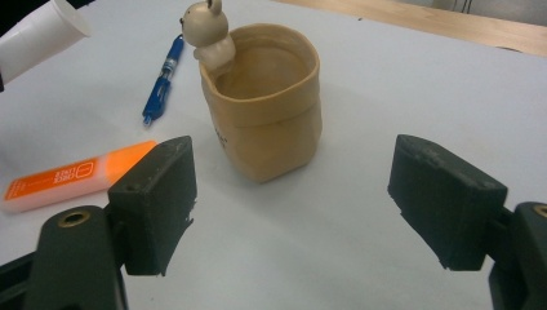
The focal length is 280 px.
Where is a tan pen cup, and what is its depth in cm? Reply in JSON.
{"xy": [265, 100], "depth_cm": 13.7}
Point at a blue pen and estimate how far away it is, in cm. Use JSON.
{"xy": [161, 80], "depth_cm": 27.3}
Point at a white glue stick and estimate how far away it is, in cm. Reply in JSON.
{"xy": [39, 35], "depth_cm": 16.6}
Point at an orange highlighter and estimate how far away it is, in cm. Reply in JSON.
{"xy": [74, 175], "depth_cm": 19.9}
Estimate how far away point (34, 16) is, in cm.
16.5
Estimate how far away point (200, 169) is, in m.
0.211
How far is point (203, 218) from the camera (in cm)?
18.5
